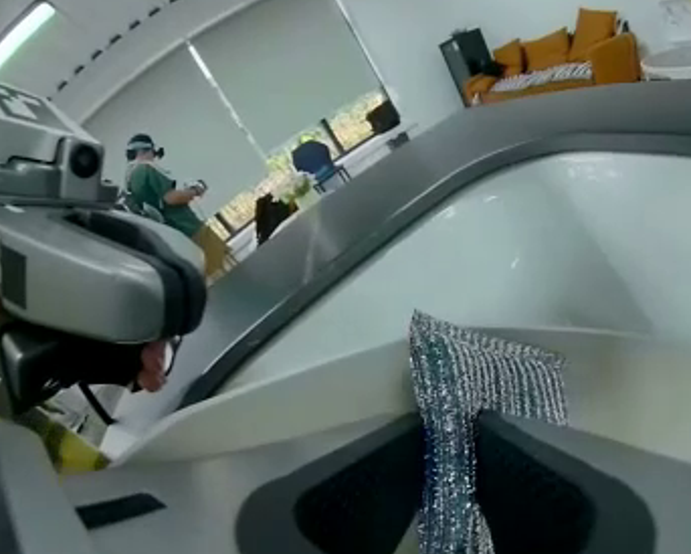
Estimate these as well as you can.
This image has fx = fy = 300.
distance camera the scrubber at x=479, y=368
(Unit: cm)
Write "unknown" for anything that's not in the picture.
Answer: 10
